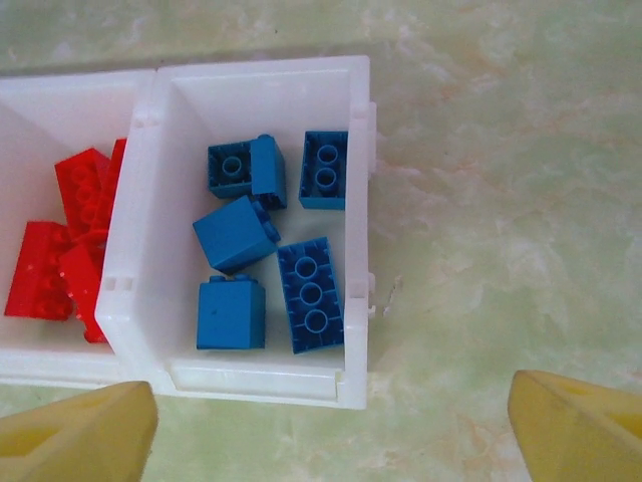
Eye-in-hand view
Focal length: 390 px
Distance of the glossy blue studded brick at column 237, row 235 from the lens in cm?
That's 23 centimeters.
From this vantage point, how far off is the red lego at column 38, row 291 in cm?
25 centimeters.
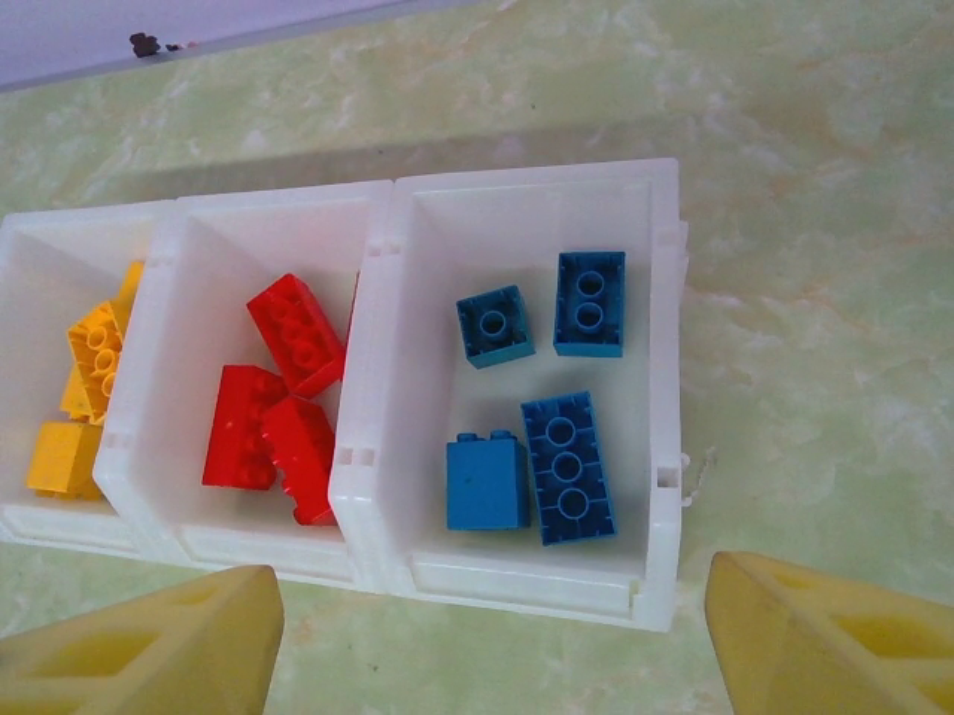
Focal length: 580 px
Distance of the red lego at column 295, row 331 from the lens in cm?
That's 32 centimeters.
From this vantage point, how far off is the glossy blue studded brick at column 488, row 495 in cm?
25 centimeters.
